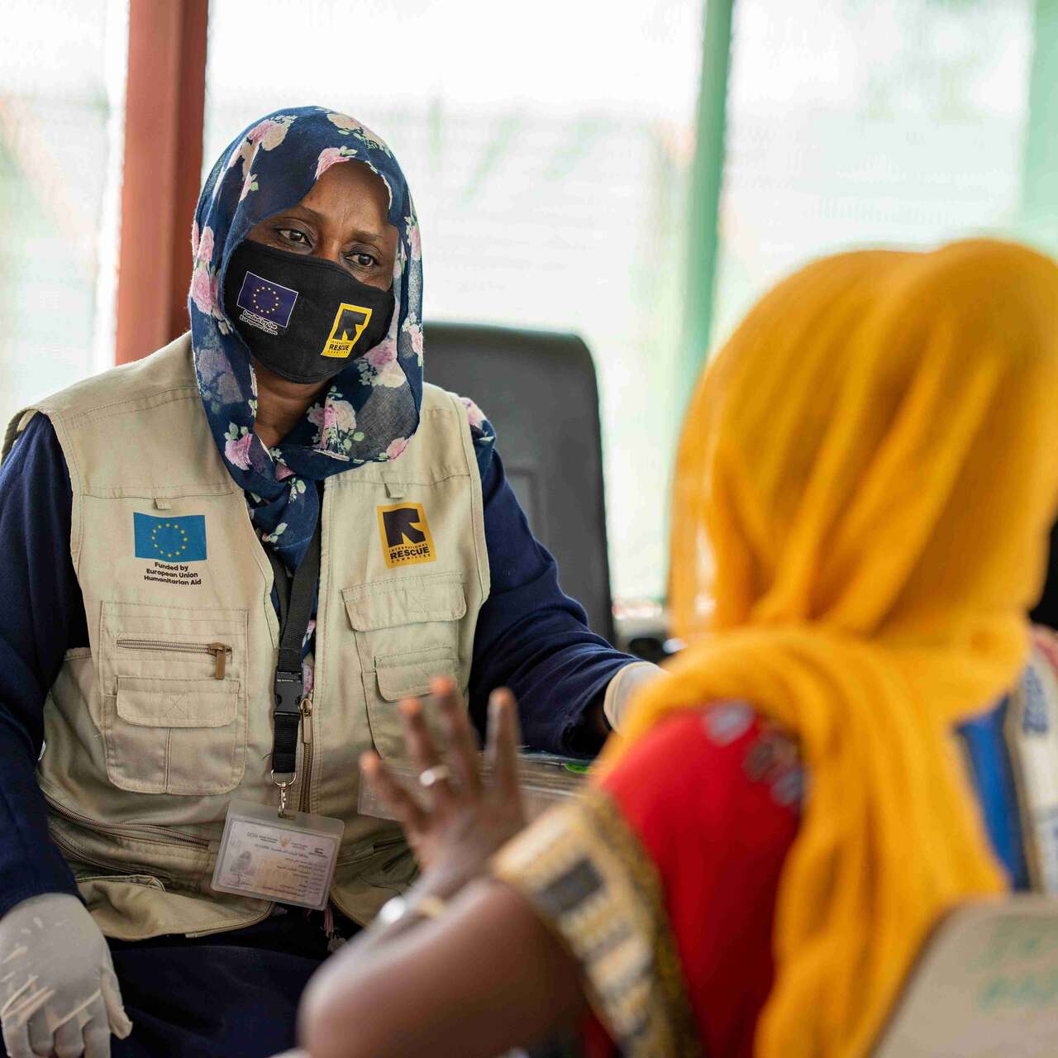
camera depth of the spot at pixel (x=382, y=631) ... 1.70 m
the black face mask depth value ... 1.67 m
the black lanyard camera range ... 1.65 m
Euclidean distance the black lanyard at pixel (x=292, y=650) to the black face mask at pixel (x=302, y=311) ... 0.29 m
